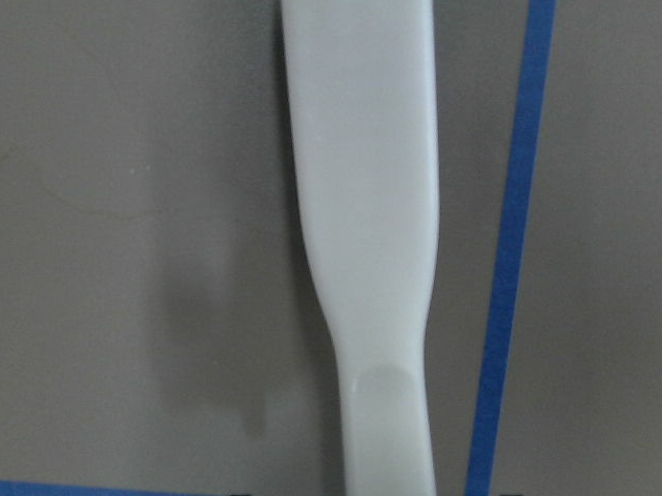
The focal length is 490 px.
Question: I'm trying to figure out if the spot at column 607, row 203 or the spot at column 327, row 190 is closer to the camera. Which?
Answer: The spot at column 327, row 190.

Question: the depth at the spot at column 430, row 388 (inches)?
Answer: 7.7 inches.

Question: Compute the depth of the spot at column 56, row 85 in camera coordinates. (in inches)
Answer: 6.9 inches.

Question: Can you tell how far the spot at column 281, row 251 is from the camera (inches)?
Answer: 7.3 inches.

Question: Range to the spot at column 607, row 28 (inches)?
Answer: 7.1 inches.

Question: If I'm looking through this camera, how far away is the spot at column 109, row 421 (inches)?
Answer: 7.5 inches.

